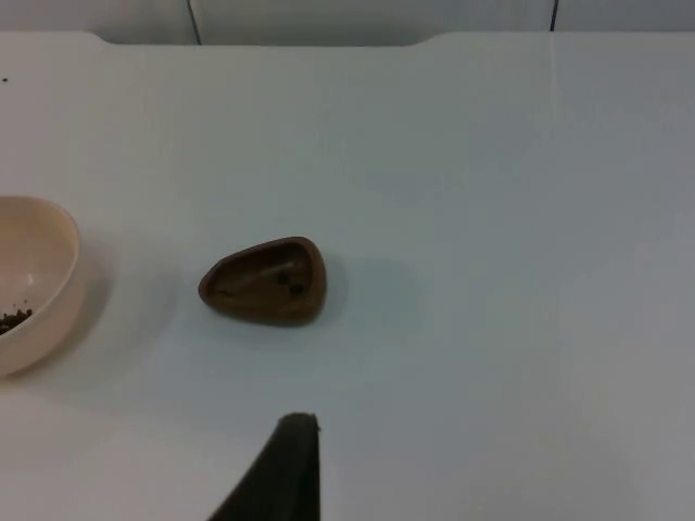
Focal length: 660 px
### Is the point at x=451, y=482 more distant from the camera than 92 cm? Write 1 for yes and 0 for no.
0

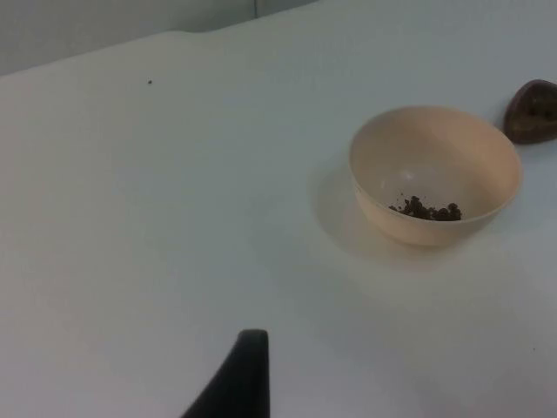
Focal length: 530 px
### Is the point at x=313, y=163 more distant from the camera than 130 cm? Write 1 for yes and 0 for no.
0

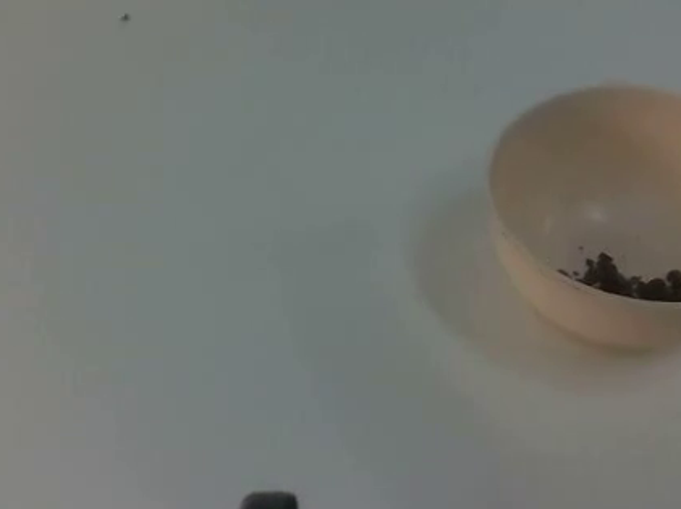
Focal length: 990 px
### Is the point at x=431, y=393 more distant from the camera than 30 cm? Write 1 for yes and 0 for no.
1

